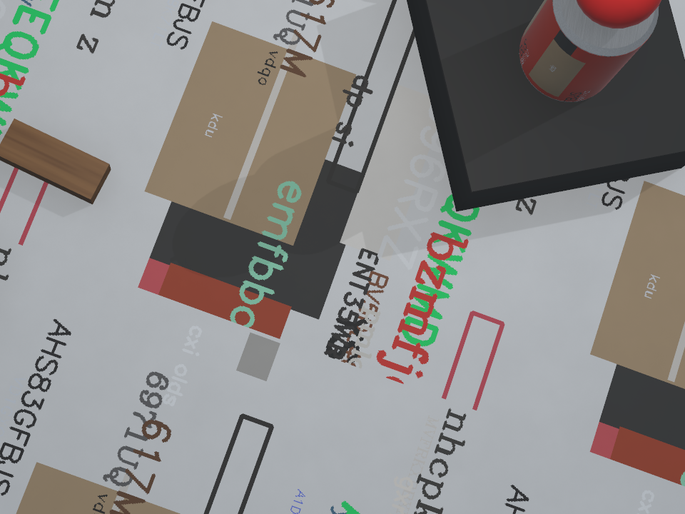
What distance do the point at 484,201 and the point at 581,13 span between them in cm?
18.4

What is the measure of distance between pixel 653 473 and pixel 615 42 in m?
0.338

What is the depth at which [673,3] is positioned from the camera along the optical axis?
1097 mm

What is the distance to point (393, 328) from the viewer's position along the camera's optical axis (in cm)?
102.3

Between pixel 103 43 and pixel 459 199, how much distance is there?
304 mm

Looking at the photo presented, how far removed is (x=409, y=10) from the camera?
1.070 meters

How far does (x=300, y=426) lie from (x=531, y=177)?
0.254 meters

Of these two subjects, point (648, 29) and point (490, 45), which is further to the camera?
point (490, 45)

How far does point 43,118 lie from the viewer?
3.376ft

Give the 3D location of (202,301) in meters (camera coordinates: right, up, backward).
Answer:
(-0.107, -0.034, -1.013)

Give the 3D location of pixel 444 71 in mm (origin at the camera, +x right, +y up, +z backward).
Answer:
(76, 139, -1001)

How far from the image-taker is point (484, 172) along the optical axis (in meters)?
0.989

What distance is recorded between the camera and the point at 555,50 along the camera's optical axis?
36.58 inches

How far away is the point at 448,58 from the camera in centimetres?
100.3

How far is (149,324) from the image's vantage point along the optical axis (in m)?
1.006

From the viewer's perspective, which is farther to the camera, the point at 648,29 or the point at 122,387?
the point at 122,387
